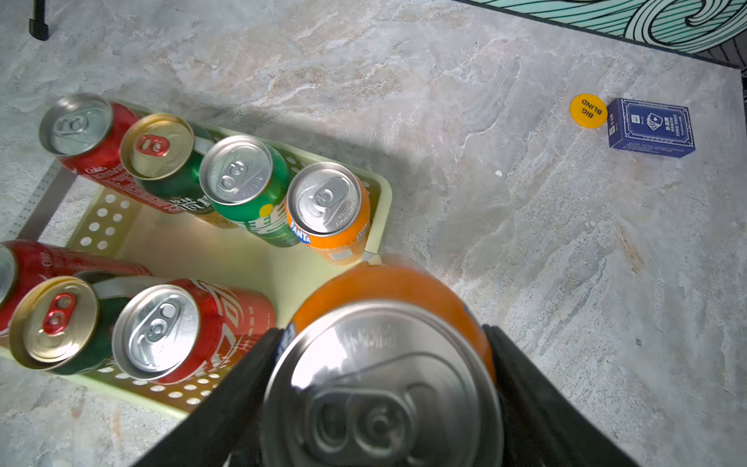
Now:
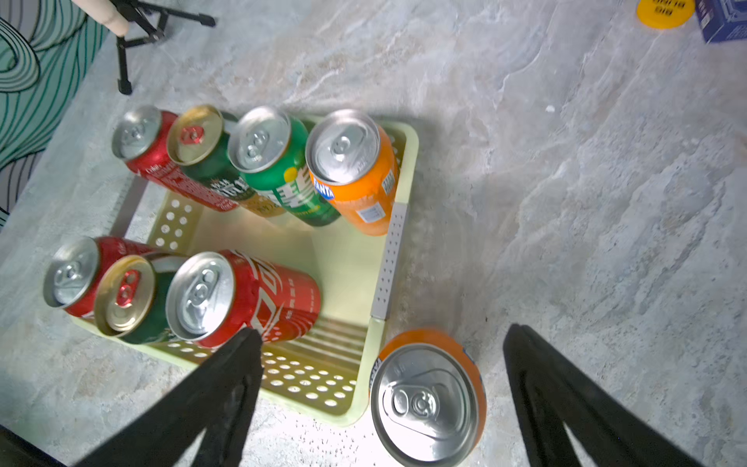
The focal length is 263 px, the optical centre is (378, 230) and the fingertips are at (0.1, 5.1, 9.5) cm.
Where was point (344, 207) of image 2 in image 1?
[316, 249]
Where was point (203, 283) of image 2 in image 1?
[161, 318]
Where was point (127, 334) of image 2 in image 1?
[57, 367]
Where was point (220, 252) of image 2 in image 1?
[179, 283]
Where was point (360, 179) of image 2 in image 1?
[339, 233]
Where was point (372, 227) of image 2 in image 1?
[338, 261]
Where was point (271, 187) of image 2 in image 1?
[243, 219]
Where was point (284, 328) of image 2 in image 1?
[238, 355]
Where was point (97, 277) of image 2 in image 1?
[15, 293]
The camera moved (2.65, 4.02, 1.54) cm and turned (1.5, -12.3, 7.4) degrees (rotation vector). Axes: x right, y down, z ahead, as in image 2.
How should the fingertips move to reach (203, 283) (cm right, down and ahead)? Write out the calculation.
Match in image 1: (161, 318)
Lens distortion: small
With the camera's turn undone = (161, 318) rotated by (-1.5, 12.3, -7.4) degrees = (252, 334)
Shift in y = 334 - 283 = 51 px
Pixels from centre = 334 - 230 = 104 px
Depth = (focal length · move down - pixels from centre · move ahead) / shift = (263 · 4.02 - 104 · 1.54) / 51 = (1057.26 - 160.16) / 51 = 897.1 / 51 = 17.6 cm
Right of the camera ≈ -11.8 cm
Down from the camera ≈ 3.3 cm
Offset = (right, down, depth) - fingertips = (-11.8, 3.3, 17.6) - (0.1, 5.1, 9.5) = (-11.9, -1.8, 8.1) cm
Between the fingers? no
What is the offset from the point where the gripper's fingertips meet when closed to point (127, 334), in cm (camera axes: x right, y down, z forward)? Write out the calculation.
Match in image 1: (57, 367)
Lens distortion: small
With the camera's turn undone = (57, 367) rotated by (-1.5, 12.3, -7.4) degrees = (182, 379)
Shift in x = 182 - 127 = 55 px
Pixels from centre = 182 - 378 = -196 px
Depth = (focal length · move right - pixels from centre · move ahead) / shift = (263 · 2.65 - (-196) · 1.54) / 55 = (696.95 - (-301.84)) / 55 = 998.79 / 55 = 18.2 cm
Right of the camera ≈ -17.5 cm
Down from the camera ≈ 6.8 cm
Offset = (right, down, depth) - fingertips = (-17.5, 6.8, 18.2) - (0.1, 5.1, 9.5) = (-17.6, 1.7, 8.7) cm
Between the fingers? no
